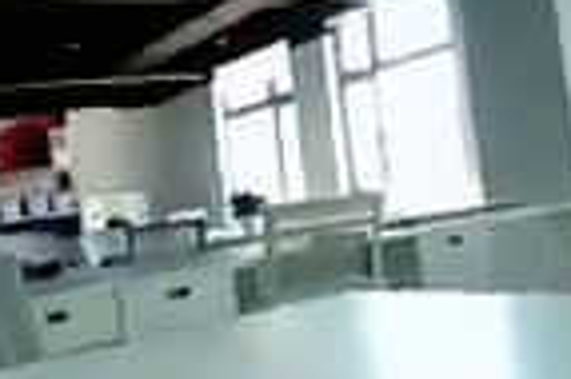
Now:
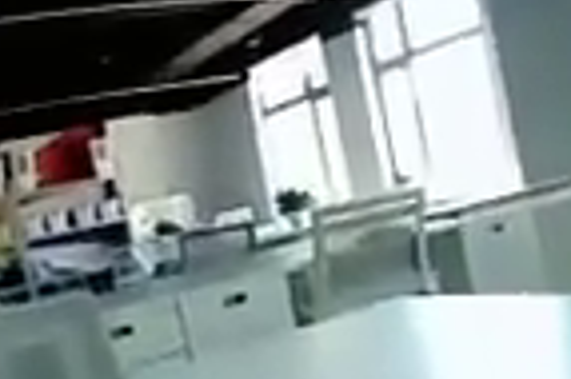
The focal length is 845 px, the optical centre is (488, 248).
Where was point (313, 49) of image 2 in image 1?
[280, 55]
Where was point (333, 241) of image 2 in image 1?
[285, 244]
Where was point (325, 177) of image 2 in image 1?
[282, 183]
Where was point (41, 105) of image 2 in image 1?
[4, 88]
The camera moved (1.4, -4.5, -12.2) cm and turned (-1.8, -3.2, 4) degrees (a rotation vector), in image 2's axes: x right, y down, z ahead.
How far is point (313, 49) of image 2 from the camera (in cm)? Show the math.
In image 1: (280, 55)
Lens distortion: too large to triangulate
Depth ≈ 533.4 cm
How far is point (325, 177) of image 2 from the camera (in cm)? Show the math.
In image 1: (282, 183)
Lens distortion: small
Without the rotation = (282, 183) rotated by (1.8, 3.2, -4) degrees = (326, 170)
Disparity in y = 170 − 177 = -7 px, too small to triangulate
Depth ≈ 539.0 cm
